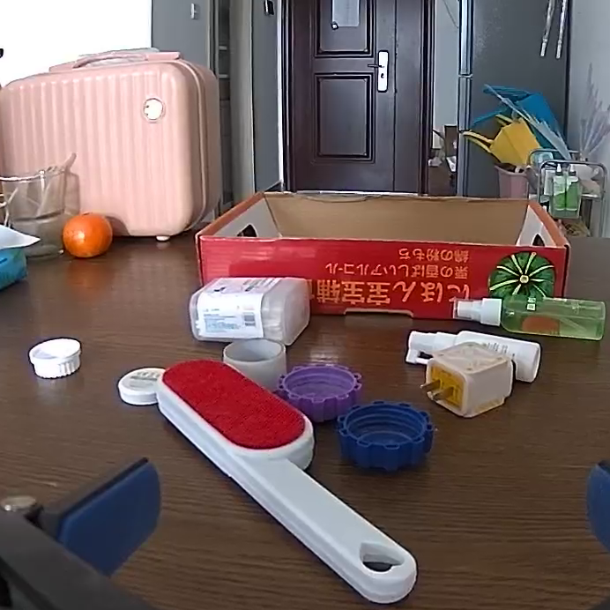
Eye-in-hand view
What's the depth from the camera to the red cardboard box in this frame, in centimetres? About 55.4 cm.
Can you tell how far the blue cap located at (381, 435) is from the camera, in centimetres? About 36.5 cm.
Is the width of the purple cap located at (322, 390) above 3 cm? Yes.
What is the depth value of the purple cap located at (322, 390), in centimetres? About 41.6 cm.
